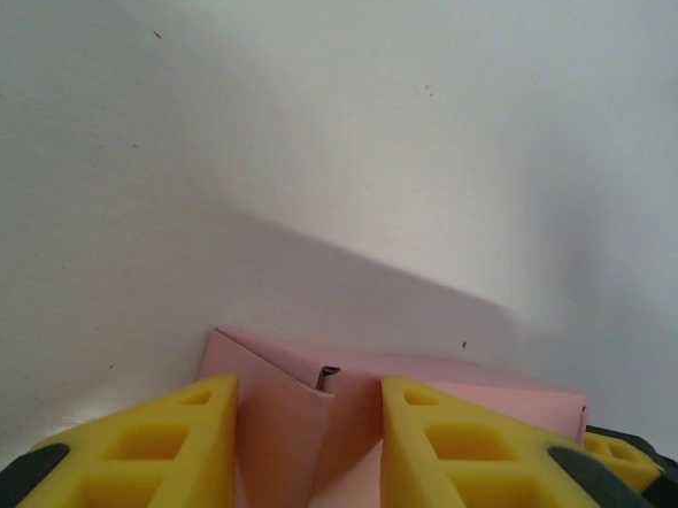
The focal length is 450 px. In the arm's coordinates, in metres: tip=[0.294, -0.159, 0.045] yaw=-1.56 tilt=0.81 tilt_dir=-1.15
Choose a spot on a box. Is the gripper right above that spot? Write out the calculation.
Box: at (286, 416)
Spot straight below the gripper: (316, 399)
Error right in the image ≈ -0.011 m
Error up in the image ≈ 0.002 m
Image right, in the arm's axes = (cos(yaw), sin(yaw)) = (cos(-1.56), sin(-1.56)) = (0.011, -1.000)
Image up, in the arm's axes = (-sin(yaw), cos(yaw)) = (1.000, 0.011)
Move = error right × image right + error up × image up = -0.011 × (0.011, -1.000) + 0.002 × (1.000, 0.011) = (0.002, 0.011) m
Target = tip + move = (0.294, -0.159) + (0.002, 0.011) = (0.296, -0.148) m
Distance to move = √(0.002² + 0.011²) = 0.011 m
Lined up (within 0.02 m)? 0.011 < 0.02, so yes
